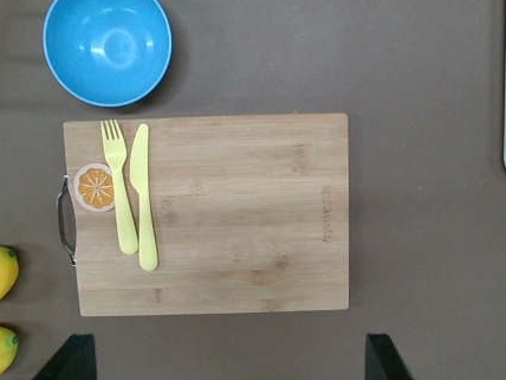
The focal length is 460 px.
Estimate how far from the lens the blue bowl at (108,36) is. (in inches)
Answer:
It's about 20.3 in away.
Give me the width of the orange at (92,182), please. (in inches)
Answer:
Somewhere near 1.8 in.
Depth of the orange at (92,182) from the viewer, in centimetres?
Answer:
Approximately 53.5 cm.
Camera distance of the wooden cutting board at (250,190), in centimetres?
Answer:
The wooden cutting board at (250,190) sits about 54.0 cm away.
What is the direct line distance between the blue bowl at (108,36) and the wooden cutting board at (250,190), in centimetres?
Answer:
Estimated: 23.8 cm.
